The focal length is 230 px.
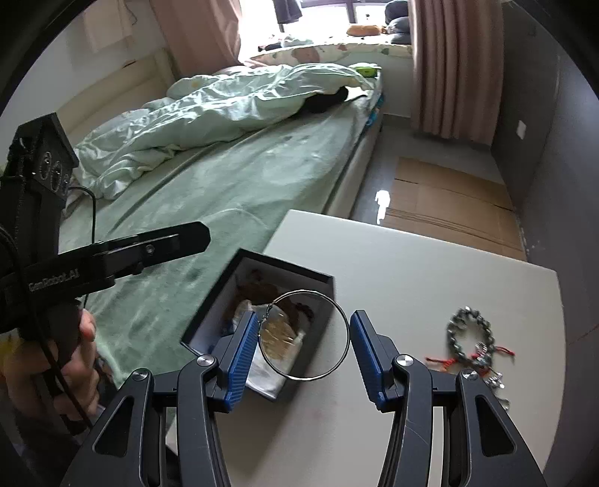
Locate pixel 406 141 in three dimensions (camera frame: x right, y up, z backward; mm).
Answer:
(658, 738, -1224)

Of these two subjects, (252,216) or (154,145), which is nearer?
(252,216)

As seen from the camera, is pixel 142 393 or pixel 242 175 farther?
pixel 242 175

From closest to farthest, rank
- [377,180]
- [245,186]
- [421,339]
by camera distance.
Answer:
[421,339]
[245,186]
[377,180]

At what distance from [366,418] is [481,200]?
1.14m

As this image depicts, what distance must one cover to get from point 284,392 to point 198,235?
12.8 centimetres

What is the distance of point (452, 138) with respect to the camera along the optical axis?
1194 millimetres

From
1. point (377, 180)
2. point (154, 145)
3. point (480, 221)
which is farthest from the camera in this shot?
point (377, 180)

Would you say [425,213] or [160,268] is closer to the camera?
[160,268]

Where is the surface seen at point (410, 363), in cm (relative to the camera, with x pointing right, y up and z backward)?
(3.9, -3.8, -7.2)

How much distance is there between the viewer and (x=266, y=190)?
38.0 cm

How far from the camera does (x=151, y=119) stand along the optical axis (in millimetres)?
788

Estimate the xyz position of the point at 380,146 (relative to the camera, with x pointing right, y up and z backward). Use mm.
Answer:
(468, 672, -1220)

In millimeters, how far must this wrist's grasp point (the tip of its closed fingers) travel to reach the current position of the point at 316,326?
56

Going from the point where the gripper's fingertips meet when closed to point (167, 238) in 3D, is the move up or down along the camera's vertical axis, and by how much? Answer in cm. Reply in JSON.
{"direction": "up", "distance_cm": 4.7}

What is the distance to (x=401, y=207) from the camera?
2.972 feet

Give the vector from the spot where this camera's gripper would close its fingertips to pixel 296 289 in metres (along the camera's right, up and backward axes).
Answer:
(-0.007, 0.007, -0.087)

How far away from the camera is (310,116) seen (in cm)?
57.7

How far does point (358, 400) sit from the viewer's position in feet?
0.58

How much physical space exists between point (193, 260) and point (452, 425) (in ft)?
1.10

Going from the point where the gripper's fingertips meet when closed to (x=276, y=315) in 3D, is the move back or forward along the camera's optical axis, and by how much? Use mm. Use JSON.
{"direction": "forward", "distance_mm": 72}

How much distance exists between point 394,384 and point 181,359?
9.58 inches

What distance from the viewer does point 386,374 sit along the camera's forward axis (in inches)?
2.77

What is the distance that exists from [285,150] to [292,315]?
15.37 inches

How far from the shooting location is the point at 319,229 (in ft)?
0.99

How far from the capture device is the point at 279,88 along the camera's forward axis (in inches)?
23.40

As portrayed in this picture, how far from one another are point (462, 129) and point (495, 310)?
1.48 metres
